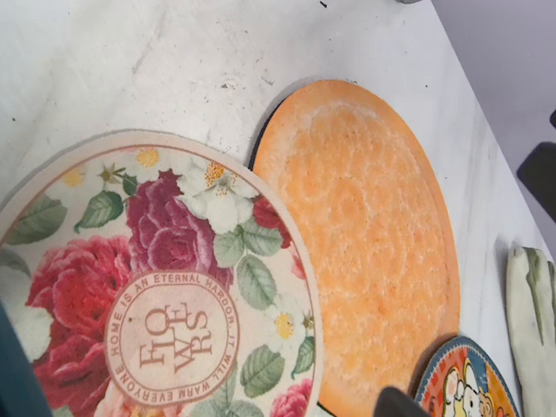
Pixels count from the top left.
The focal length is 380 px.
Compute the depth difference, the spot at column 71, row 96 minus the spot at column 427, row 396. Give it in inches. -4.9 in
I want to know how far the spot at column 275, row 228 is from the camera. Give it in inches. 8.7 in
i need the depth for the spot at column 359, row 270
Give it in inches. 10.4 in
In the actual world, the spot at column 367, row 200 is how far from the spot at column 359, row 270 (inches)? 1.9 in
